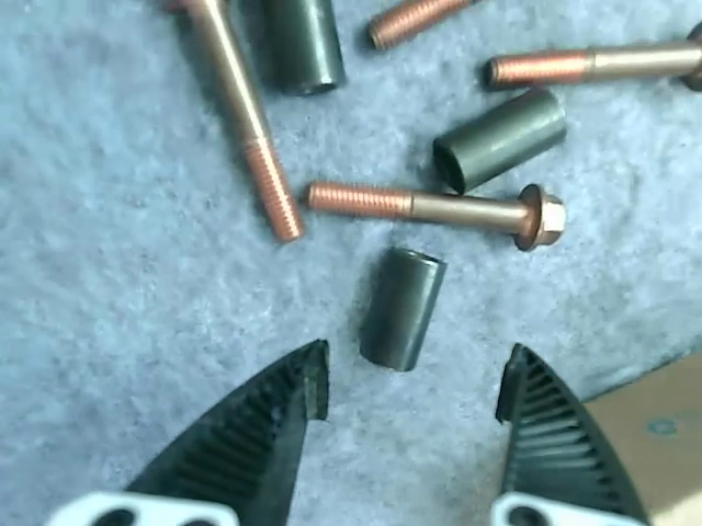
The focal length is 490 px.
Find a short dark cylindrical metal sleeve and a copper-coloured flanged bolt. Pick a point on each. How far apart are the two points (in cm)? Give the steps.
Short dark cylindrical metal sleeve: at (404, 307), depth ≈ 14.2 cm
Copper-coloured flanged bolt: at (439, 204), depth ≈ 14.3 cm
Gap across the image ≈ 3.1 cm
Depth gap = 14.3 − 14.2 = 0.1 cm
Straight-line distance = √(gap across the image² + depth gap²) = √(3.1² + 0.1²) = 3.1 cm
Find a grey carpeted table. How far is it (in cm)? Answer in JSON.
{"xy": [110, 274], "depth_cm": 14.0}
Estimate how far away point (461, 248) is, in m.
0.156
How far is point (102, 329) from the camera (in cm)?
14.2
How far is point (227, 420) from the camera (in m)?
0.095
